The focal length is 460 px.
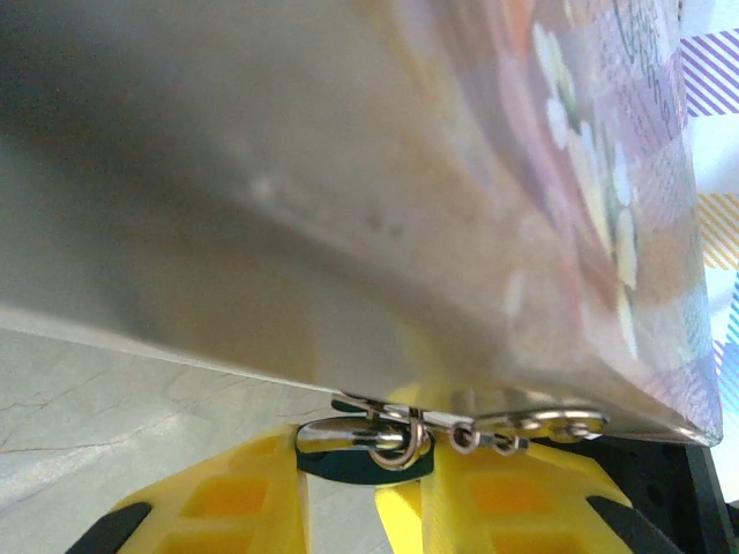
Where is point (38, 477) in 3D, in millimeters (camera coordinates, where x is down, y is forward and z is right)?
(55, 124, -90)

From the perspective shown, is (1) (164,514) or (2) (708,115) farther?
(2) (708,115)

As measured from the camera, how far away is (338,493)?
0.696 feet

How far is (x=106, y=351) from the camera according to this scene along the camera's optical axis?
13.2cm

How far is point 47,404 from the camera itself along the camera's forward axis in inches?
4.84

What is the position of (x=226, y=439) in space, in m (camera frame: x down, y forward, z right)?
(0.059, 0.165, -0.050)

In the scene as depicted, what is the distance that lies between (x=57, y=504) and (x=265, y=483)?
10.0 centimetres

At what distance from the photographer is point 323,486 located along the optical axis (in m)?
0.205

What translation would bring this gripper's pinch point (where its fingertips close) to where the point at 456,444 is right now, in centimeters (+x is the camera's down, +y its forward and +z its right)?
(-0.6, -1.4, 1.6)

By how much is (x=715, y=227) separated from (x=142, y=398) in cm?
62.7

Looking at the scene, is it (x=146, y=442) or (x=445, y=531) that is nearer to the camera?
(x=445, y=531)

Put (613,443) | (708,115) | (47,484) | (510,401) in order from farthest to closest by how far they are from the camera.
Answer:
(708,115)
(613,443)
(47,484)
(510,401)

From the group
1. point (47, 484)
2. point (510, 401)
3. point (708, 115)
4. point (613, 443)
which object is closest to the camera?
point (510, 401)

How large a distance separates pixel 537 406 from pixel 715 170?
616 mm

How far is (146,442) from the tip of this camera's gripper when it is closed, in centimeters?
8.8

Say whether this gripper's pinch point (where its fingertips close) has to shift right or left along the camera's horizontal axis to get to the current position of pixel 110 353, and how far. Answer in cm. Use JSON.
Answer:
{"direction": "left", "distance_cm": 7.5}

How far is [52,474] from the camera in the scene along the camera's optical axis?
0.126m

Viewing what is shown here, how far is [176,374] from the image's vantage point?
147 mm

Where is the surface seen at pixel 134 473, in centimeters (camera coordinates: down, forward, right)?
(6.2, 14.2, -7.2)

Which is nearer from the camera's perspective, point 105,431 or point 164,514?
point 164,514

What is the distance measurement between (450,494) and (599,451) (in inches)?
4.16

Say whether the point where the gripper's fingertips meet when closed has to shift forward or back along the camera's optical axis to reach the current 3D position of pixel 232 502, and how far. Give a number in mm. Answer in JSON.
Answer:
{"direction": "back", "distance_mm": 23}

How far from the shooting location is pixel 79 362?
0.127m

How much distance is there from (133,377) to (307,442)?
0.273 feet

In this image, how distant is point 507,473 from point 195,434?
0.119m

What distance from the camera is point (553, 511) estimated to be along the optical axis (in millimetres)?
60

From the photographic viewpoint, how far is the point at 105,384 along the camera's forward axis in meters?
0.133
